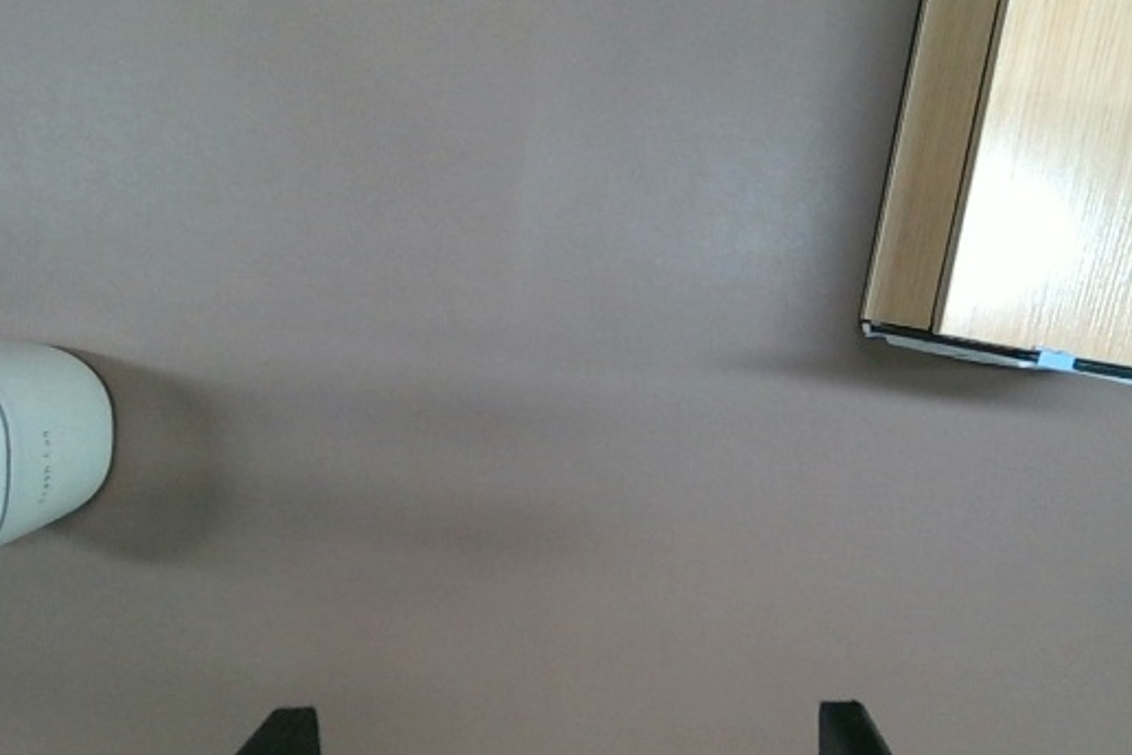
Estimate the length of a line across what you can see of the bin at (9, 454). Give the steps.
Actual span ≈ 12.4 cm
Edge pixels: (18, 344), (18, 537)
Span in pixels = 537 - 344 = 193 px
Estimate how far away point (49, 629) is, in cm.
63.2
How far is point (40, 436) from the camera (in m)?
0.52
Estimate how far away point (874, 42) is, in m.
0.57
